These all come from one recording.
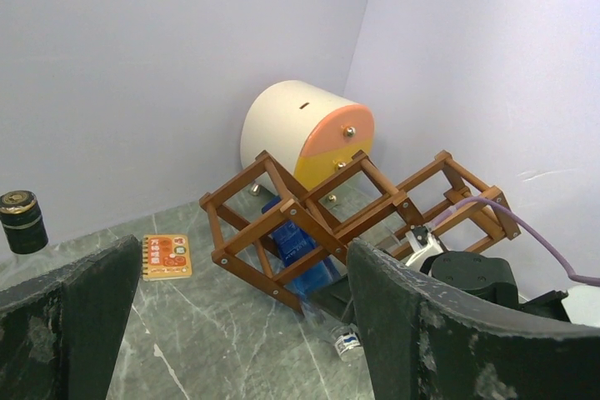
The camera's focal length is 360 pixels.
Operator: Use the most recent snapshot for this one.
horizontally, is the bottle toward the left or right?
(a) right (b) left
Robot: b
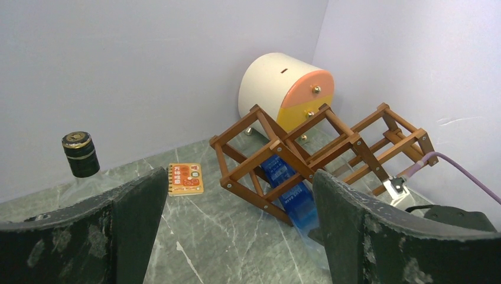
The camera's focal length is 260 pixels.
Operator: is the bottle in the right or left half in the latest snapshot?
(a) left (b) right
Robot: a
